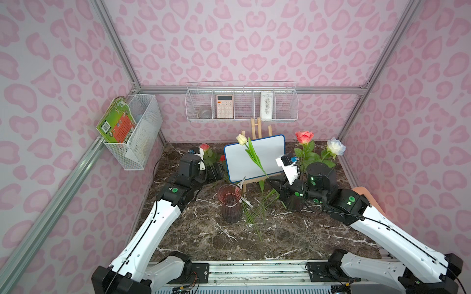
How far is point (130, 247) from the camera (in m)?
0.418
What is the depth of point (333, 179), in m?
0.474
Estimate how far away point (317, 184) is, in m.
0.485
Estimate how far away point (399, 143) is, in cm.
81.1
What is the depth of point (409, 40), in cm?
75.1
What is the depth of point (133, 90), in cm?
92.5
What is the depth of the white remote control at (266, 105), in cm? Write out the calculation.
Opposite edges: (266, 91), (266, 119)
Real span ≈ 13.6 cm
Span in pixels = 119 - 91 = 28 px
Focal length ≈ 180 px
Distance = focal length * real span / span in pixels = 180 * 13.6 / 28 = 87.4 cm
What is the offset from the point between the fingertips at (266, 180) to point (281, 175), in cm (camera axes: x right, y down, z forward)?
4.5, -2.0, -4.3
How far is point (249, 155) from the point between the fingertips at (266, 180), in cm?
11.0
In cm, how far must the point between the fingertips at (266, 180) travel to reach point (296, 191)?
12.6
